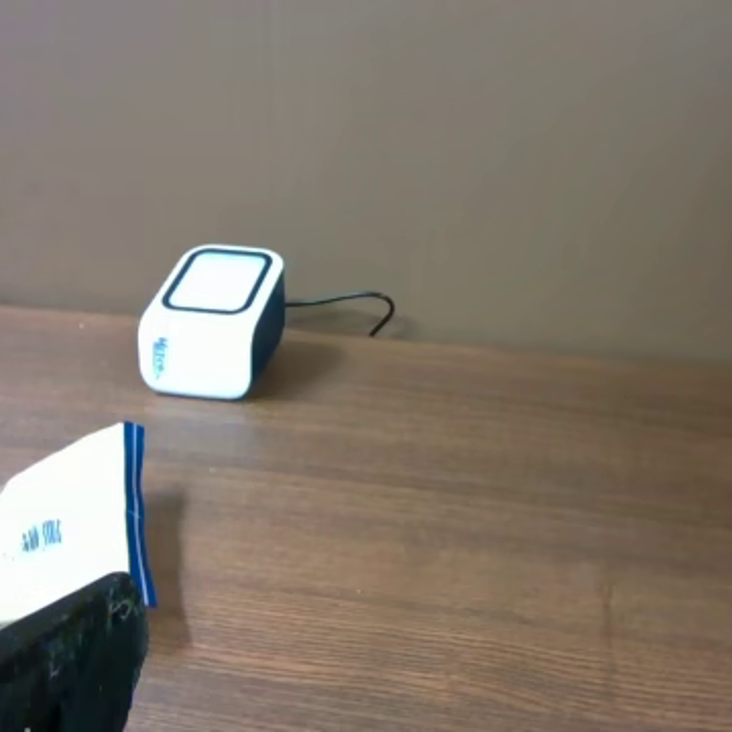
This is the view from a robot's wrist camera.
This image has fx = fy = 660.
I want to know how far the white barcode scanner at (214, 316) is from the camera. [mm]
It's 500 millimetres away.
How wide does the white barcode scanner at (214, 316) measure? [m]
Maybe 0.107 metres.
